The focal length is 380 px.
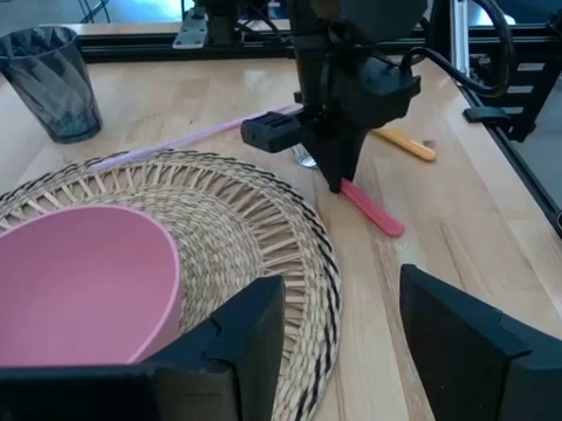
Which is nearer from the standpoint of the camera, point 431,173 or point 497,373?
point 497,373

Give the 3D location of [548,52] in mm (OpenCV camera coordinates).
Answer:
(449, -266, 607)

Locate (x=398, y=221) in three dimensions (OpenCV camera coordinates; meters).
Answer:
(0.114, 0.011, 0.361)

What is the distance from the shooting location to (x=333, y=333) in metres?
0.28

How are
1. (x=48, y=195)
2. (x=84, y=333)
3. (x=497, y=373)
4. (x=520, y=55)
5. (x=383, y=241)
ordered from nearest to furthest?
(x=497, y=373) < (x=84, y=333) < (x=383, y=241) < (x=48, y=195) < (x=520, y=55)

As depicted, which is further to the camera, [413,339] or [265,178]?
[265,178]

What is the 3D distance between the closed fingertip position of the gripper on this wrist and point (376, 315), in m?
0.20

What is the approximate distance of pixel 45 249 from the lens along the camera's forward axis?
0.955ft

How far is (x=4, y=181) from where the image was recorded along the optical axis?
426mm

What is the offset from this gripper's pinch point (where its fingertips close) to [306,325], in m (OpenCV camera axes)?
(0.003, 0.067, 0.178)

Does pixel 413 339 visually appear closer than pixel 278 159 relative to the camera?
Yes

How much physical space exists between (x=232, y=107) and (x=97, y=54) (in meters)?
0.27

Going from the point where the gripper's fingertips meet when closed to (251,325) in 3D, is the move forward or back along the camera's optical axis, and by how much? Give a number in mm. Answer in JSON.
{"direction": "back", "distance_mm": 37}

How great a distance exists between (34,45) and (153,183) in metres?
0.24

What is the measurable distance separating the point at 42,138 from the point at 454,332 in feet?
1.76

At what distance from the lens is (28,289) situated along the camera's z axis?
11.31 inches

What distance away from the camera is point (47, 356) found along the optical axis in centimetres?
27.4

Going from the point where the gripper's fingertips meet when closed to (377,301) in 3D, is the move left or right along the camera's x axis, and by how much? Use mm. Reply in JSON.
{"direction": "right", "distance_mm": 62}

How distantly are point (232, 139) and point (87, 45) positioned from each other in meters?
0.37

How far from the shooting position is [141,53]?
620mm

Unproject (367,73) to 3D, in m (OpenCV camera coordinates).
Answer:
(0.071, -0.112, 0.306)

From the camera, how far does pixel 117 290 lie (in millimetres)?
301

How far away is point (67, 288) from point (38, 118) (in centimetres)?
26.0

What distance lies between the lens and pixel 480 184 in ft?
1.29

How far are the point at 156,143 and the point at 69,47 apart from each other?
0.438 feet

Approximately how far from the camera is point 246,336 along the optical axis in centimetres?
6.8

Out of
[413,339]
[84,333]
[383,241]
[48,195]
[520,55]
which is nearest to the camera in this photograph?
[413,339]
